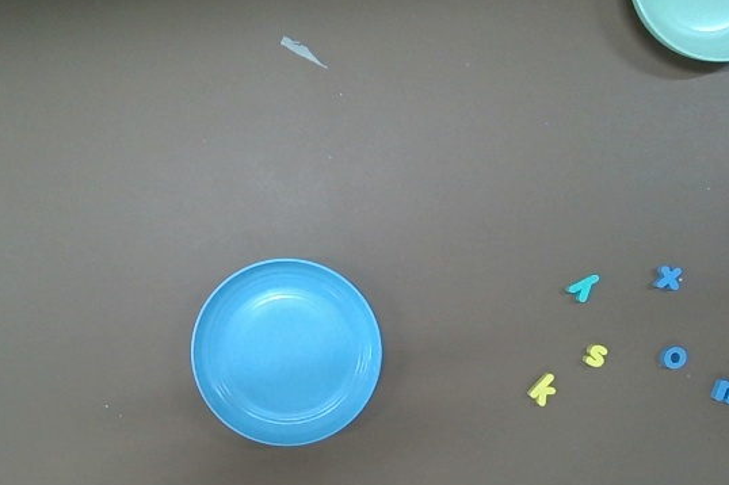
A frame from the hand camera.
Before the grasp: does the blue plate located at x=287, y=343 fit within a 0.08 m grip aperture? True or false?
False.

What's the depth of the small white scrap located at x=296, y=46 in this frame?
About 53.7 cm.

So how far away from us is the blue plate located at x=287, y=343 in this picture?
About 56.1 cm.

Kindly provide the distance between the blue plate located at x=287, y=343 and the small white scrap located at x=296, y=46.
About 30.7 cm.

